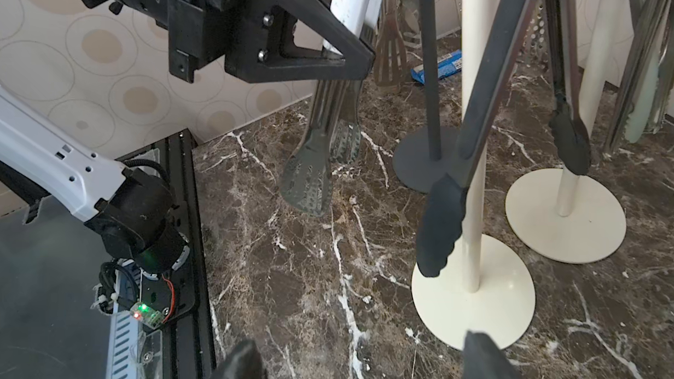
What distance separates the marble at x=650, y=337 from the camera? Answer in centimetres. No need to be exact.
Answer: approximately 37 cm
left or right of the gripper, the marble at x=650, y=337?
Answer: right
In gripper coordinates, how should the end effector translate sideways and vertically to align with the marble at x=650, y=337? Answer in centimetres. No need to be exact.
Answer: right: 29 cm; down: 24 cm
